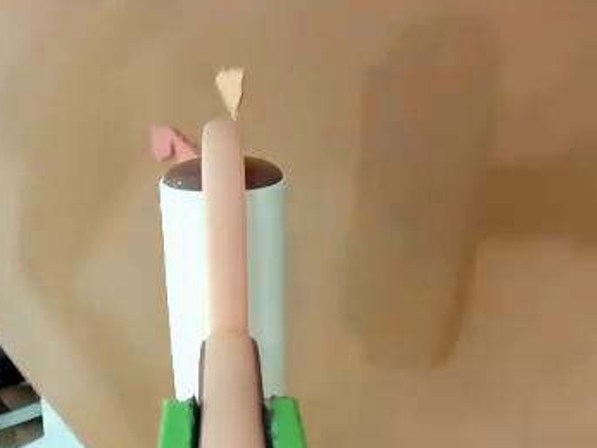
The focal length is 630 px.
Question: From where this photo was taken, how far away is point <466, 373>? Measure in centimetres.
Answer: Approximately 23.7 cm

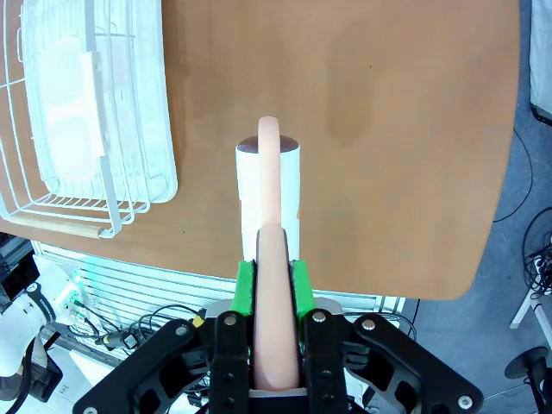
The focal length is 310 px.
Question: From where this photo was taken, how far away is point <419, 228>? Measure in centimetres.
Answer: Approximately 38.2 cm

